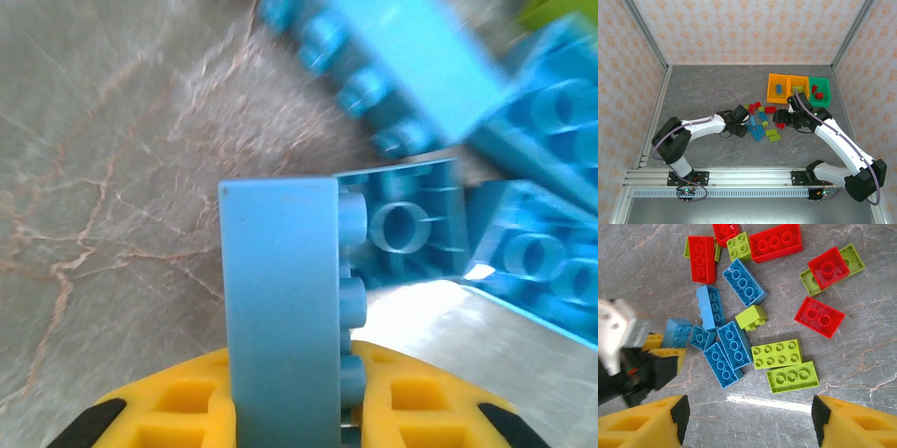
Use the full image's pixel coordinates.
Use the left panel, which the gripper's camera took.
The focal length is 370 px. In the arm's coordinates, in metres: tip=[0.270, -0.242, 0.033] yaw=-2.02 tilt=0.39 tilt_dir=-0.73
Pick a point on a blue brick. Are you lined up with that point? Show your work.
Blue brick: at (280, 308)
Going straight down, the gripper lands at: (299, 360)
Error right in the image ≈ -0.006 m
Error up in the image ≈ 0.024 m
Image right, in the arm's axes = (cos(yaw), sin(yaw)) = (cos(-2.02), sin(-2.02)) = (-0.434, -0.901)
Image up, in the arm's axes = (-sin(yaw), cos(yaw)) = (0.901, -0.434)
Move = error right × image right + error up × image up = -0.006 × (-0.434, -0.901) + 0.024 × (0.901, -0.434) = (0.024, -0.005) m
New position = tip + move = (0.270, -0.242) + (0.024, -0.005) = (0.294, -0.247) m
Length of the move = √(0.024² + (-0.005)²) = 0.025 m
Lined up (within 0.02 m)? 0.025 ≥ 0.02, so no
